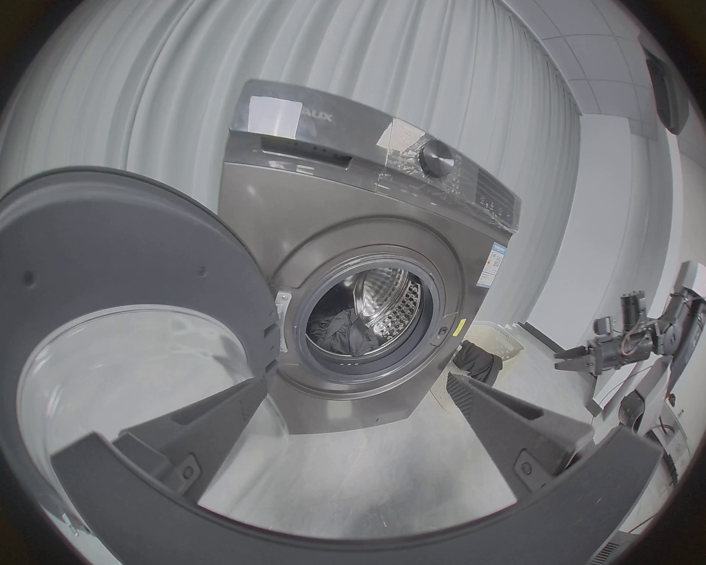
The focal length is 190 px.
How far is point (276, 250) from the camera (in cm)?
26.9
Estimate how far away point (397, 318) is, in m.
0.59
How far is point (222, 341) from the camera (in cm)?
17.1
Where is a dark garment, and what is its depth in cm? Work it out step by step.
Location: (344, 334)
Opposite edges: (337, 314), (348, 354)
Apparent size = sqrt((348 - 337)**2 + (354 - 314)**2) = 41 px
Physical size ~ 12.0 cm
Depth = focal length * physical size / apparent size = 190 * 12.0 / 41 = 55.6 cm
